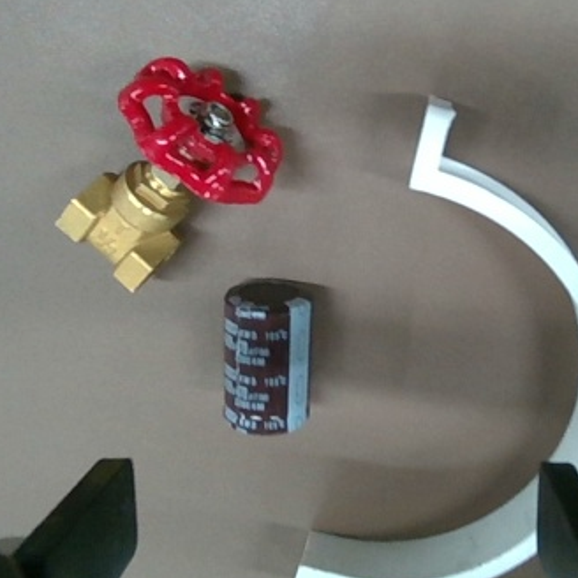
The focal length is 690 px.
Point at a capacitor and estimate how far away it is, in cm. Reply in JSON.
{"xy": [265, 311], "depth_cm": 21.7}
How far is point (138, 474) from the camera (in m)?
0.270
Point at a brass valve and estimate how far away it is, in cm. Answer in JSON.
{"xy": [129, 214], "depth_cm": 21.2}
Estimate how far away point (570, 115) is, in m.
0.222
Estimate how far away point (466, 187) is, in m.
0.205
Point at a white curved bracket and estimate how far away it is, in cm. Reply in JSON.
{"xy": [457, 559], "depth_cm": 25.2}
